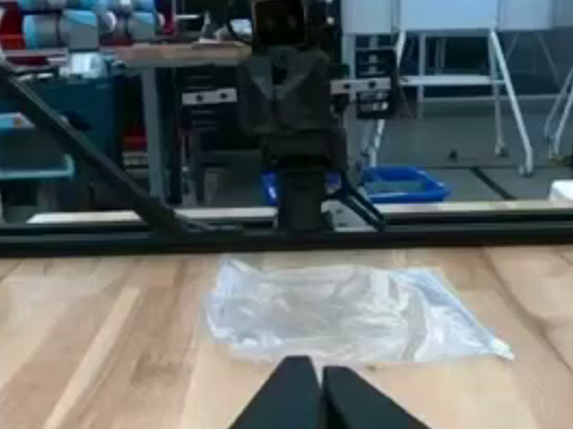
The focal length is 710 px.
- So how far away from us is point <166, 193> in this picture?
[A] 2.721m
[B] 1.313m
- [A] 2.721m
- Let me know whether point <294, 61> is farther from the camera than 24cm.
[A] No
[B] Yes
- [B] Yes
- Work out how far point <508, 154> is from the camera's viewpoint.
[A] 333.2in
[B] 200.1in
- [B] 200.1in
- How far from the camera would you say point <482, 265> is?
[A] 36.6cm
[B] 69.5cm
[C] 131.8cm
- [B] 69.5cm
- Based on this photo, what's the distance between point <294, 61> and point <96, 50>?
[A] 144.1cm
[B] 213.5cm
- [B] 213.5cm
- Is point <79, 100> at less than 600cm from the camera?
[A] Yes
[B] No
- [A] Yes
